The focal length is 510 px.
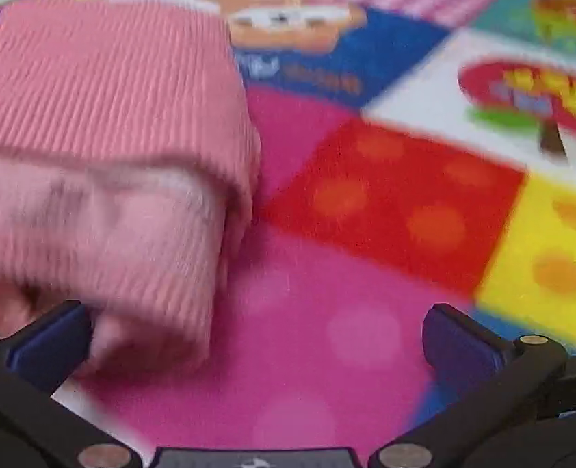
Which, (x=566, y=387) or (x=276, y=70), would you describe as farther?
(x=276, y=70)

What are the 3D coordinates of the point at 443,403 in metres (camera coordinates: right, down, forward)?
(0.045, 0.049, 0.137)

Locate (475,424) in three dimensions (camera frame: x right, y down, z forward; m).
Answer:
(0.027, 0.028, 0.067)

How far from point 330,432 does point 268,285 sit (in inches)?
2.39

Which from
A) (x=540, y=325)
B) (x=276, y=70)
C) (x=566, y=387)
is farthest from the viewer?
(x=276, y=70)

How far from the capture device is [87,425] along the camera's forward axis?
0.212ft

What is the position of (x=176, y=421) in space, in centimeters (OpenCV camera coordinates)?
(-3.1, 5.3, 13.6)

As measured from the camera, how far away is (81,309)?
12.2 centimetres

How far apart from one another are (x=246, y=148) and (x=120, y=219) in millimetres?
62

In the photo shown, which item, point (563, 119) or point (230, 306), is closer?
point (230, 306)

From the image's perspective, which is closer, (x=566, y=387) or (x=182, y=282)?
(x=566, y=387)

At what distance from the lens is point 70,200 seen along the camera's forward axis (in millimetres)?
136

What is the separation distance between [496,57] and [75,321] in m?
0.345

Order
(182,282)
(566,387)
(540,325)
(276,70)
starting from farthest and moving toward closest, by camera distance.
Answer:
(276,70) > (540,325) > (182,282) > (566,387)

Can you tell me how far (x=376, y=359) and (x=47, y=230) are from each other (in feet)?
0.338

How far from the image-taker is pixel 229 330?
0.529 ft

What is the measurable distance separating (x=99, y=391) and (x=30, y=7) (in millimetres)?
180

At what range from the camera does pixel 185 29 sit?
0.213 m

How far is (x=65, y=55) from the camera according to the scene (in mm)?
178

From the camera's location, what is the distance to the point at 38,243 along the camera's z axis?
0.129 metres

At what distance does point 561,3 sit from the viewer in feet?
1.448

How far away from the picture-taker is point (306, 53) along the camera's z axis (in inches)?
13.45
